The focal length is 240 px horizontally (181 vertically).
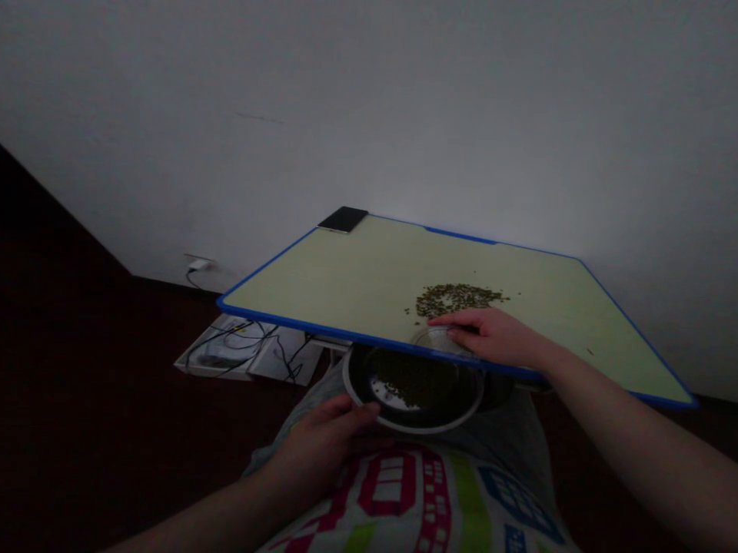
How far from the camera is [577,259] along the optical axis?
0.529m

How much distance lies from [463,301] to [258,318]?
29.6cm

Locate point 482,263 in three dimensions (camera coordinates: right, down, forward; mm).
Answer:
(239, -35, 482)

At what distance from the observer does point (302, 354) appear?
29.47 inches

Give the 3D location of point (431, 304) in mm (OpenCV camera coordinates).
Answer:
(99, 59, 366)

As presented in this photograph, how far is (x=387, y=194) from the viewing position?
1.981ft

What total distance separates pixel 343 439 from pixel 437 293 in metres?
0.269

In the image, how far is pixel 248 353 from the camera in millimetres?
922

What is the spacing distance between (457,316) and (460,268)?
0.224 m

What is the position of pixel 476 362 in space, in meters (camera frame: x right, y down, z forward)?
(0.136, 0.145, 0.290)

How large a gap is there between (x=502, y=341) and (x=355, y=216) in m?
0.487

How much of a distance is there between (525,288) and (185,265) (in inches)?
45.12

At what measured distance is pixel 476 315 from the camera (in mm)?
262

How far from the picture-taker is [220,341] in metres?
0.958

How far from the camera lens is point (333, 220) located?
0.566m

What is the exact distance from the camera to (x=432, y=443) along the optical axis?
10.46 inches

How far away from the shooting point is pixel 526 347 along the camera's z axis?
22.7 centimetres
